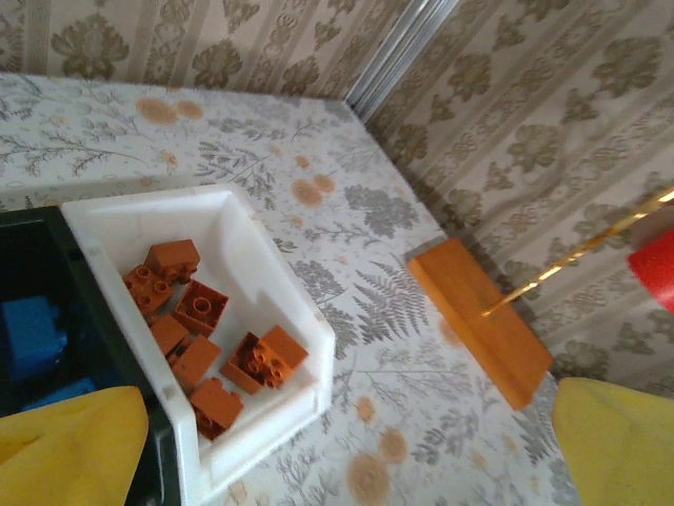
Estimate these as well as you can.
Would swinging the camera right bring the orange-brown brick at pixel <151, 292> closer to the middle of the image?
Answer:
no
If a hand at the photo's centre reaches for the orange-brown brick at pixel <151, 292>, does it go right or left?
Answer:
left
